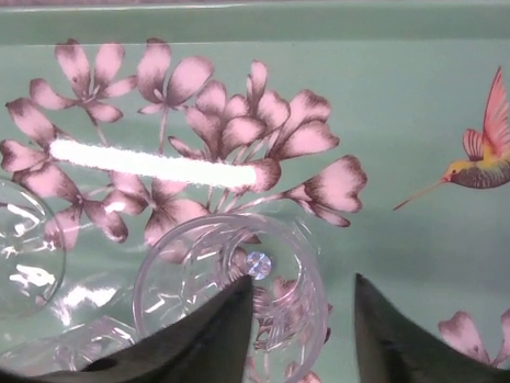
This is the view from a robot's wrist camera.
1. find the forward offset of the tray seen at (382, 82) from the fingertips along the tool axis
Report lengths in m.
0.093
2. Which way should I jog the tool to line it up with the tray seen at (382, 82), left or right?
right
